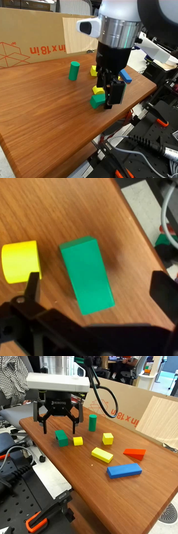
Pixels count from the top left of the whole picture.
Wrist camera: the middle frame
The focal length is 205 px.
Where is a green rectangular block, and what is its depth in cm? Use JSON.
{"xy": [88, 277], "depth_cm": 17.6}
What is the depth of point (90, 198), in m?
0.195
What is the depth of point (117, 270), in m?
0.209
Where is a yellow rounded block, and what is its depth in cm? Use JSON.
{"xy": [20, 262], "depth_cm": 18.0}
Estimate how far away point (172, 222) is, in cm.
26.9
